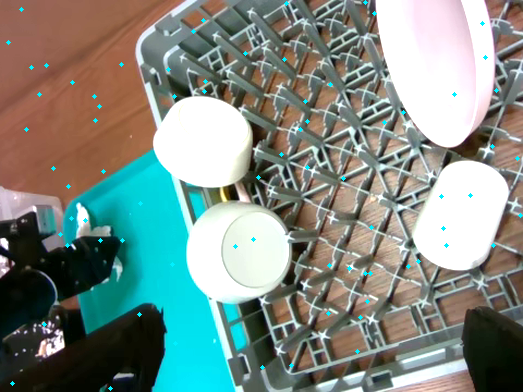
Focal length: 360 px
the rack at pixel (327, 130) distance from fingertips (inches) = 15
